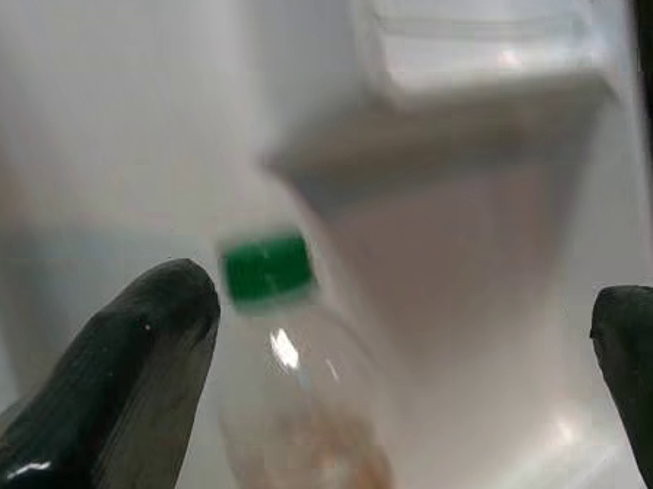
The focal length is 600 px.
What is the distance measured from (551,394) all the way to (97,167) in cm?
26.2

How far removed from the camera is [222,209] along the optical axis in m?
0.23

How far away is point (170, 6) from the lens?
219mm

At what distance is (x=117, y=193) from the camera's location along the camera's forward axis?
0.21 metres

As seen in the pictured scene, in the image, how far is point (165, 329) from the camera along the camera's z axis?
3.05 inches

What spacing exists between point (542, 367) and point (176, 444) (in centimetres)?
27.9

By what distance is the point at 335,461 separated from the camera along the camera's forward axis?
0.18 meters

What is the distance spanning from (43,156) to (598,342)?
0.577 ft

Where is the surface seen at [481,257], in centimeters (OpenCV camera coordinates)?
(7.9, 0.7, 29.8)

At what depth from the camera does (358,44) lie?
195 millimetres

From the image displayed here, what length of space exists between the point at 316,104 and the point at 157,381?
0.17 meters

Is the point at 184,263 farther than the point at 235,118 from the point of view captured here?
No

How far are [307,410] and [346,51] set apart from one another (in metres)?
0.12

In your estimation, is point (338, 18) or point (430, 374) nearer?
point (338, 18)

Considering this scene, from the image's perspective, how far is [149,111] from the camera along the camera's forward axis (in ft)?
0.71

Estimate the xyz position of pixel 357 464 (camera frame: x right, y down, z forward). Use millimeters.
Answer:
(10, 70, 189)

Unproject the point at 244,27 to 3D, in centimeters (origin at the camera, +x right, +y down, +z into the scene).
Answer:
(-3.2, -8.5, 23.2)

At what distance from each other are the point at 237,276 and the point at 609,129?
0.773ft

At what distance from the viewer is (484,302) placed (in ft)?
0.99

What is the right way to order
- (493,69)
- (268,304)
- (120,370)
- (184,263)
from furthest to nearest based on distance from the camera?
(493,69)
(268,304)
(184,263)
(120,370)

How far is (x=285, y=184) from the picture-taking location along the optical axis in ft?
0.79

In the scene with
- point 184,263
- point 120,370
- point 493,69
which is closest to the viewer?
point 120,370

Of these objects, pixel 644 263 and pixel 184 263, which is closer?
pixel 184 263
